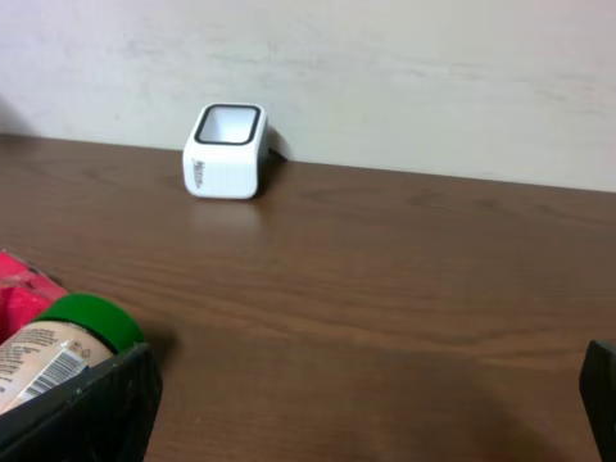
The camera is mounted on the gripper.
the white barcode scanner is the destination; in depth from the camera, the red packet goes farther
The answer for where the white barcode scanner is vertically in the image relative to the red packet is up.
If the red packet were picked up and set down at the white barcode scanner, it would have traveled across the image to the right.
